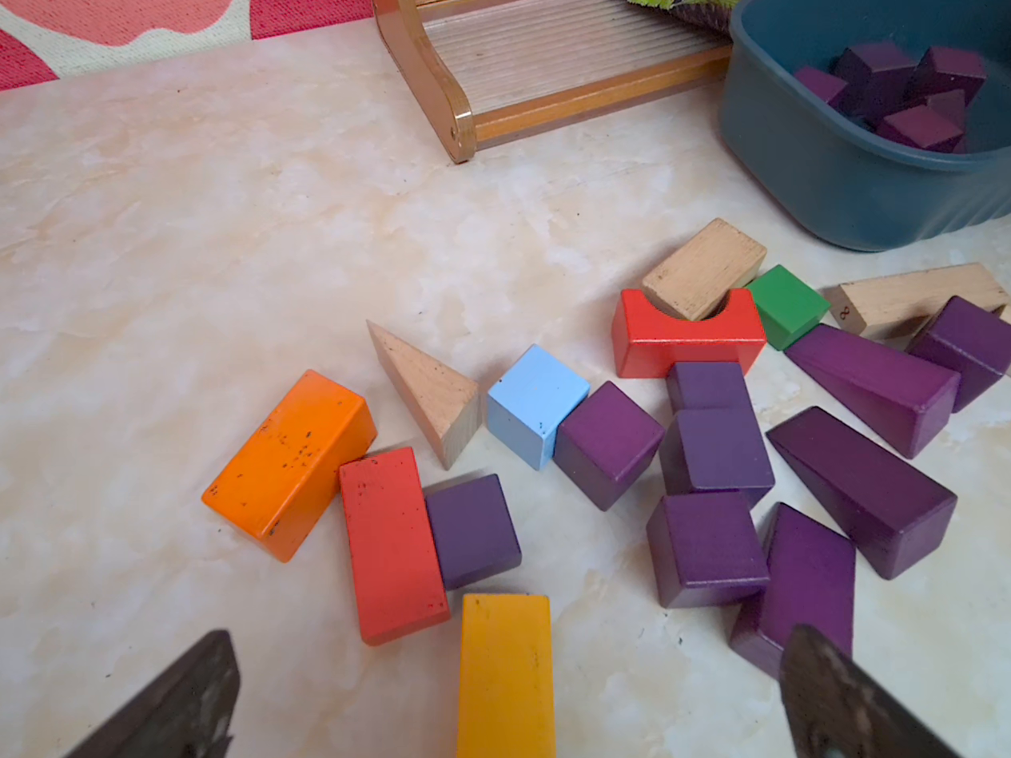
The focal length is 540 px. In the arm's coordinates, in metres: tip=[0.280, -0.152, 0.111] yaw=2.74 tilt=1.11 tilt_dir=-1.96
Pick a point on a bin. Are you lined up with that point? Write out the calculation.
Bin: at (866, 192)
Where the gripper would land if lowered straight down: (505, 702)
Gap right in the picture ≈ 0.173 m
Gap up in the picture ≈ 0.192 m
Picture right, in the arm's axes = (cos(yaw), sin(yaw)) = (cos(2.74), sin(2.74)) = (-0.920, 0.391)
Picture up, in the arm's axes = (-sin(yaw), cos(yaw)) = (-0.391, -0.920)
Move = gap right × picture right + gap up × picture up = 0.173 × (-0.920, 0.391) + 0.192 × (-0.391, -0.920) = (-0.234, -0.109) m
New position = tip + move = (0.280, -0.152) + (-0.234, -0.109) = (0.046, -0.261) m
Distance to move = √((-0.234)² + (-0.109)²) = 0.258 m
Lined up (within 0.02 m)? 0.258 ≥ 0.02, so no
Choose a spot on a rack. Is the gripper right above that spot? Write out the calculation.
Rack: at (407, 45)
Where the gripper would land if lowered straight down: (505, 702)
Gap right in the picture ≈ -0.061 m
Gap up in the picture ≈ 0.336 m
Picture right, in the arm's axes = (cos(yaw), sin(yaw)) = (cos(2.74), sin(2.74)) = (-0.920, 0.391)
Picture up, in the arm's axes = (-sin(yaw), cos(yaw)) = (-0.391, -0.920)
Move = gap right × picture right + gap up × picture up = -0.061 × (-0.920, 0.391) + 0.336 × (-0.391, -0.920) = (-0.075, -0.333) m
New position = tip + move = (0.280, -0.152) + (-0.075, -0.333) = (0.205, -0.485) m
Distance to move = √((-0.075)² + (-0.333)²) = 0.341 m
Lined up (within 0.02 m)? 0.341 ≥ 0.02, so no
